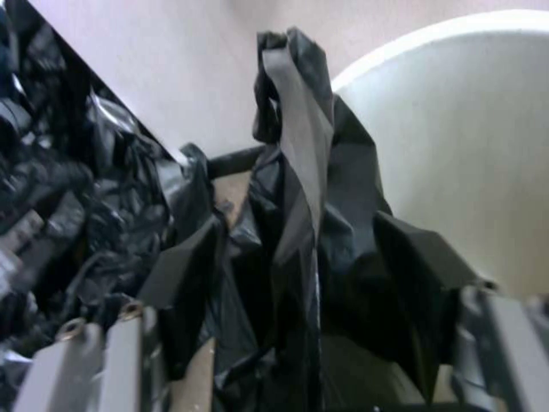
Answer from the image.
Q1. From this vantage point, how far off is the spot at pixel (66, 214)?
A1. 23.5 inches.

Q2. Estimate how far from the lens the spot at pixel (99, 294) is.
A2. 21.1 inches.

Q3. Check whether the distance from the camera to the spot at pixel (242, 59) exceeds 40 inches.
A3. No.

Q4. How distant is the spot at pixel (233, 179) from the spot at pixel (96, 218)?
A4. 12.4 inches.

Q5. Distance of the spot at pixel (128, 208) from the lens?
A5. 25.5 inches.

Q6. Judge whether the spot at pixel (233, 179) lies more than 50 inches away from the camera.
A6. No.

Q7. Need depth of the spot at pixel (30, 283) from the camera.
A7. 21.5 inches.

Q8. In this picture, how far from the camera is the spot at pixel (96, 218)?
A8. 24.3 inches.

